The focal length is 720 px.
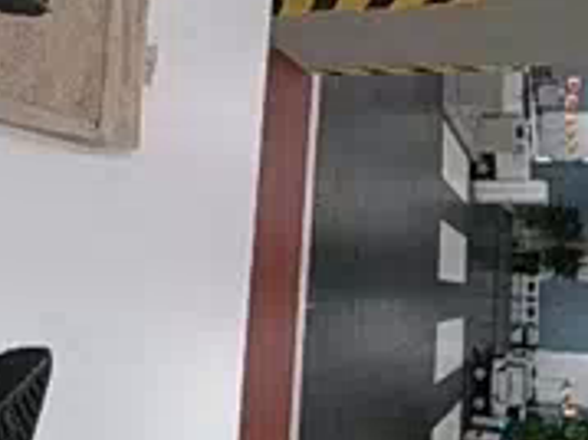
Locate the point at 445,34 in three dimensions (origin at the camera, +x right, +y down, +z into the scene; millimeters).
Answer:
(526, -646, 2423)

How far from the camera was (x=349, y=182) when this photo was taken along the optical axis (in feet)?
12.55

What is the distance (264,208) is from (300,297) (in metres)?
0.57

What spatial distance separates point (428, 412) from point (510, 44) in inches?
173.69

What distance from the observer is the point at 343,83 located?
364.8 cm

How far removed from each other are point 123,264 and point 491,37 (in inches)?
88.56

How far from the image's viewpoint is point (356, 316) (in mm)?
3998

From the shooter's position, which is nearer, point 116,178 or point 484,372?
point 116,178

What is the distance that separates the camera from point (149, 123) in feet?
1.41

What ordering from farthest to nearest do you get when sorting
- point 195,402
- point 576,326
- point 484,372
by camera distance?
point 576,326, point 484,372, point 195,402

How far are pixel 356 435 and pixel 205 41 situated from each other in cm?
388.0

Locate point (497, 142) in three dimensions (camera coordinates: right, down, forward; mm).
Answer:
(2467, -939, 8487)

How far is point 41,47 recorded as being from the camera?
1.076ft

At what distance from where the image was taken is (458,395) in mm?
7952

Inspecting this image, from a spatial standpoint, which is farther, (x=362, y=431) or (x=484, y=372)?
(x=484, y=372)

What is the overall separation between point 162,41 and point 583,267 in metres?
14.99

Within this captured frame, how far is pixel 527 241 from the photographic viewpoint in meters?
14.19

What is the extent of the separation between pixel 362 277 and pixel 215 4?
3.68 metres

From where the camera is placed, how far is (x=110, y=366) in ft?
1.33

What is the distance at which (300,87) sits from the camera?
3.03m

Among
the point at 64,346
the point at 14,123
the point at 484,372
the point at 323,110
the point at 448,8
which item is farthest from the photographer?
the point at 484,372

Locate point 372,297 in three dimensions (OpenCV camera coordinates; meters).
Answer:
(0.483, 0.463, 4.356)

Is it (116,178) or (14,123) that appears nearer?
(14,123)
